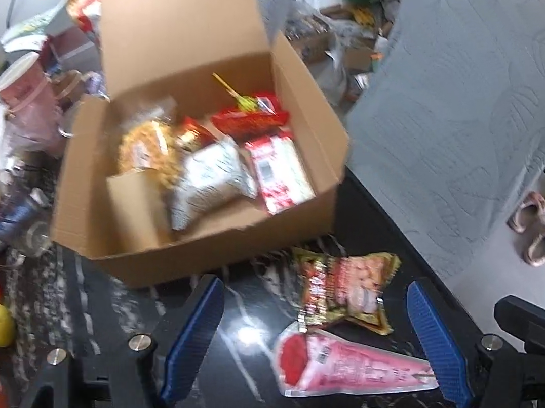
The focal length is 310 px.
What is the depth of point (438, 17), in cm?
47.5
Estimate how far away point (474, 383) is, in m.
0.058
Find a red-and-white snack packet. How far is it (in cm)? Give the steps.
Location: (284, 185)
Edges: (257, 179), (301, 162)
Size in the image = sqrt((301 - 257)^2 + (179 - 162)^2) = 47 px
True size ≈ 5.5 cm
Distance from the camera = focal length * true size / size in the image = 310 * 5.5 / 47 = 36.3 cm
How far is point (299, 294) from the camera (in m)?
0.297
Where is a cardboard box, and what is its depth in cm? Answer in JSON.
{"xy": [180, 7], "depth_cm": 33.8}
